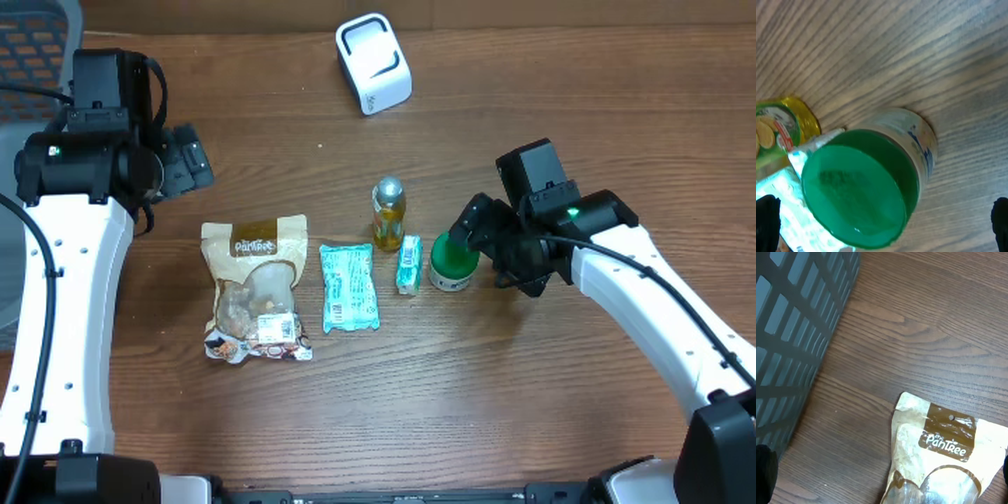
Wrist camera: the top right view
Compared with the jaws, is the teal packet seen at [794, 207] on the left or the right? Should be left.
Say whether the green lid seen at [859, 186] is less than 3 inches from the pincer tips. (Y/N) Y
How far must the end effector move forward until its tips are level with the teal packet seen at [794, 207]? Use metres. 0.107 metres along the approach axis.
